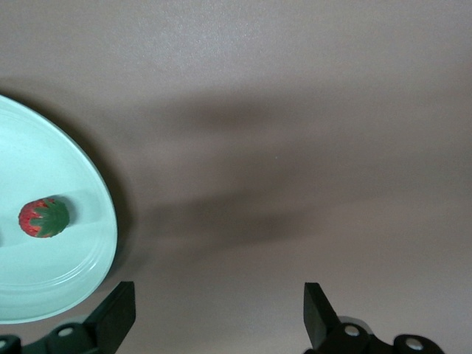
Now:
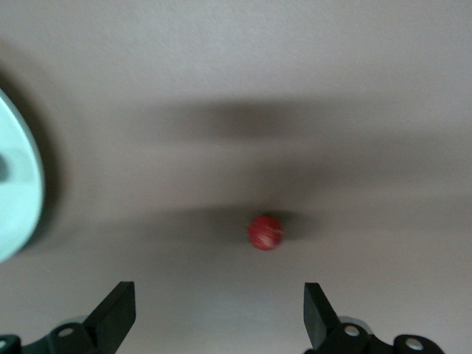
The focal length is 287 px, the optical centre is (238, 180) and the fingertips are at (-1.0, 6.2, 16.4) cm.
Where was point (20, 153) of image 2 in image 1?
[86, 193]
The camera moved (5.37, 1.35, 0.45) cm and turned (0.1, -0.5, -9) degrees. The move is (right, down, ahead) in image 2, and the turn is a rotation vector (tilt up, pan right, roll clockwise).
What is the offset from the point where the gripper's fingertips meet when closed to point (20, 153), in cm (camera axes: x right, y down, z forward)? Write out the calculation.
Same point in image 1: (86, 193)
Lens distortion: small
Without the rotation = (86, 193) rotated by (-0.1, 0.5, 9) degrees = (89, 170)
Disparity in x = 89 - 20 = 69 px
Pixels from centre = 89 - 238 = -149 px
Depth = (focal length * move right - pixels from centre * move ahead) / disparity = (287 * 5.37 - (-149) * 0.45) / 69 = (1541.19 - (-67.05)) / 69 = 1608.24 / 69 = 23.3 cm
Right of the camera ~ -17.9 cm
Down from the camera ~ -2.2 cm
From the fingertips = (right, down, depth) - fingertips = (-17.9, -2.2, 23.3) - (-1.0, 6.2, 16.4) = (-16.9, -8.4, 6.9) cm
Between the fingers? no
